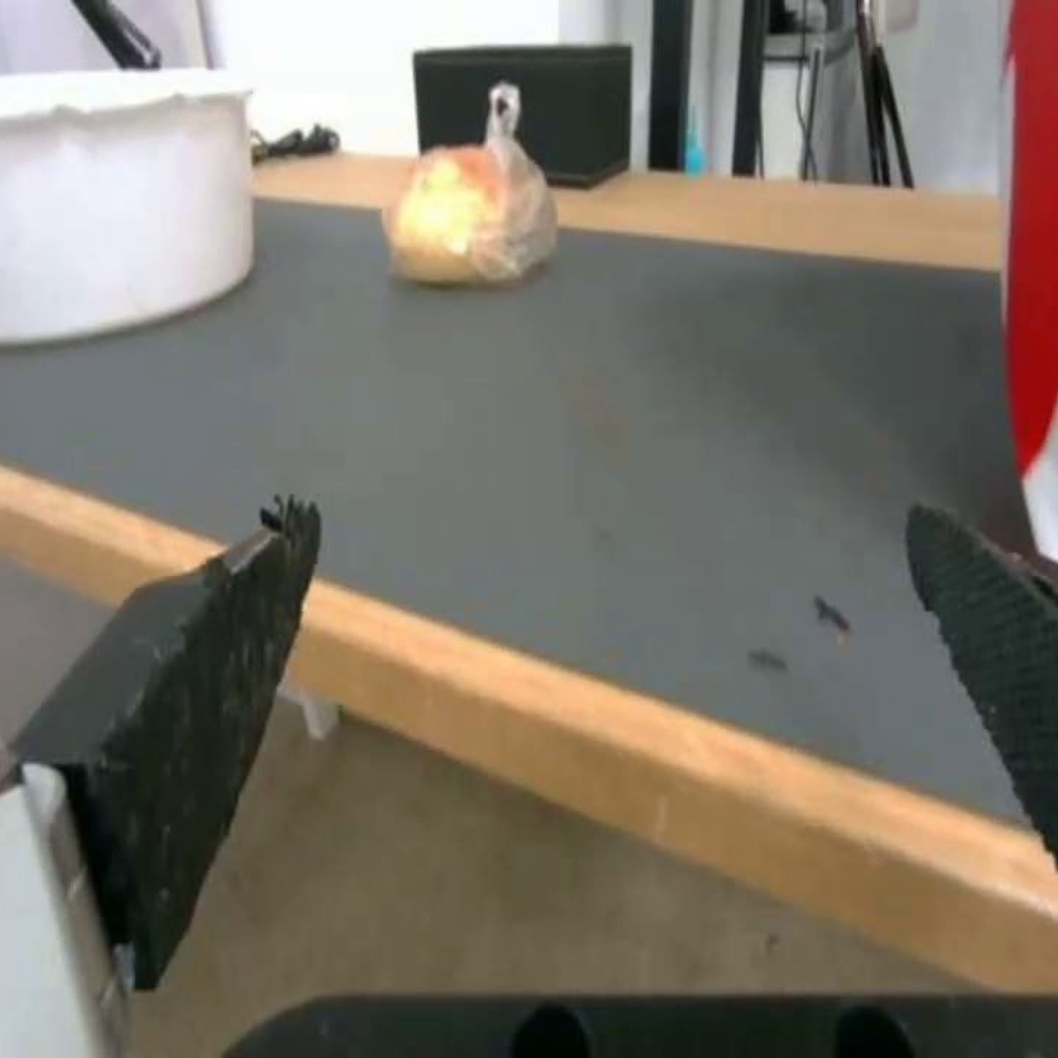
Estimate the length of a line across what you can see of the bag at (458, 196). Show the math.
Real span ≈ 10.4 cm
Edges: (384, 221), (540, 170)
Span in the image = √((540 − 384)² + (221 − 170)²) = 164 px
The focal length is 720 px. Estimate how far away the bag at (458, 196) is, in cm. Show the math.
Distance from the camera = focal length × real span ÷ span in the image = 720 × 10.4 ÷ 164 = 45.7 cm
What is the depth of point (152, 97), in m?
0.36
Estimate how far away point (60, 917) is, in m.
0.06
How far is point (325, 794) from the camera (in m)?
1.24
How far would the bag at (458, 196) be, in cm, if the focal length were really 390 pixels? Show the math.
Distance from the camera = focal length × real span ÷ span in the image = 390 × 10.4 ÷ 164 = 24.7 cm
